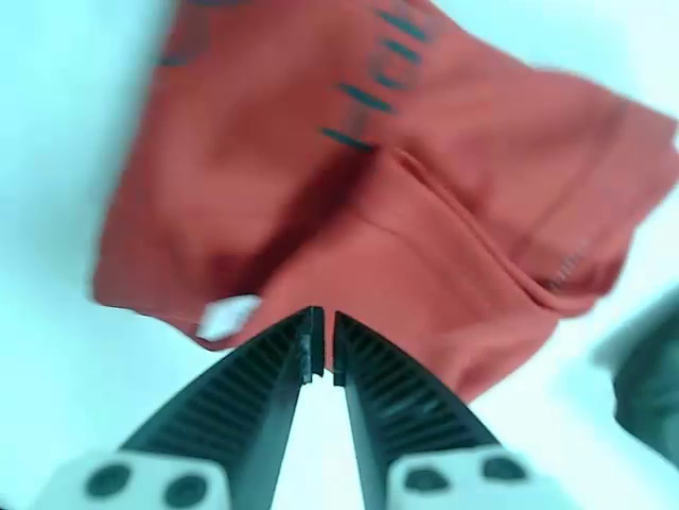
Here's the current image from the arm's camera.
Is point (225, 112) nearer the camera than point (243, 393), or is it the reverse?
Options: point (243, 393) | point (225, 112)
point (243, 393)
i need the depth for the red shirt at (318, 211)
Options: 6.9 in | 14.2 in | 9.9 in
6.9 in
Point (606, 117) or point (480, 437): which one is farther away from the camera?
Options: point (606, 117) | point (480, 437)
point (606, 117)
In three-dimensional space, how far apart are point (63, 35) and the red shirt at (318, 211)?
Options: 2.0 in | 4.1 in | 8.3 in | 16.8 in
4.1 in
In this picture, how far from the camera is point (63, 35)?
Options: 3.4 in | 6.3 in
6.3 in
